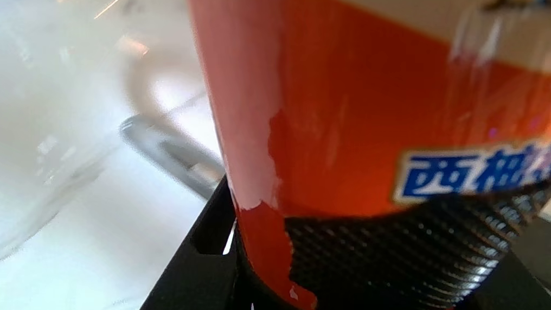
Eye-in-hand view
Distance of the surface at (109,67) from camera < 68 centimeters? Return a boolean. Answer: True
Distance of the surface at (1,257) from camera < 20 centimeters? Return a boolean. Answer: False
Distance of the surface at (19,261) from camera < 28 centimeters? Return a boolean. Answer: False
